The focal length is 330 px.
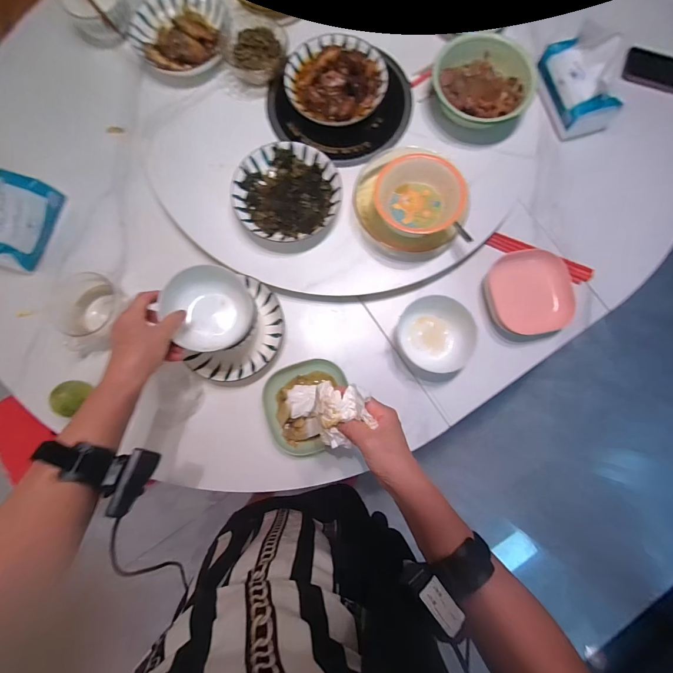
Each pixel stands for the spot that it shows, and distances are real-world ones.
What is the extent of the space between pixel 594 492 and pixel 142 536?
6.074ft

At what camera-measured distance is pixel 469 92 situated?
23.41 inches

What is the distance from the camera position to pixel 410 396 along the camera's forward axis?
22.41 inches

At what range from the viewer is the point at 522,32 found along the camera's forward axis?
69.8 centimetres

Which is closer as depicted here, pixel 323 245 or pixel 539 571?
pixel 323 245

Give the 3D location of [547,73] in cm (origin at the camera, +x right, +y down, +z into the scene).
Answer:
(40.3, -50.2, 63.3)

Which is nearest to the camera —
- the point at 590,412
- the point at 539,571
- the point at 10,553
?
the point at 10,553

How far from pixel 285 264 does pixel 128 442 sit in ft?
1.286

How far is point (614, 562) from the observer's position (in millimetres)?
1405

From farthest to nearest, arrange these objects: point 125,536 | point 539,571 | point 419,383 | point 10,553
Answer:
point 539,571 > point 125,536 > point 419,383 > point 10,553

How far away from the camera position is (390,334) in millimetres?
584

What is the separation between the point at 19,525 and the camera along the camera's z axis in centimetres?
29.5

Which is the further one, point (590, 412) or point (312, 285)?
point (590, 412)

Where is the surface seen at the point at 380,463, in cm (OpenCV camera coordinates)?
(4.9, 14.2, 37.0)

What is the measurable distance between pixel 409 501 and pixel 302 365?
0.882 ft

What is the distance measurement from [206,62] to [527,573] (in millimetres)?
1866

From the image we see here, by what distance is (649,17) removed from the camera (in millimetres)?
653

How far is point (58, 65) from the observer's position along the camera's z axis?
2.258 feet

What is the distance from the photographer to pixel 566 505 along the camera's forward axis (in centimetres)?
147.6

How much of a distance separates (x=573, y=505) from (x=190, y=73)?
2.007m

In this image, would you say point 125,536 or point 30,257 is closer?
point 30,257

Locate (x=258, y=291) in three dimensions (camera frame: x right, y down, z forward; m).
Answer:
(-0.134, -0.077, 0.570)

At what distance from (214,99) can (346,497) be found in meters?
0.913
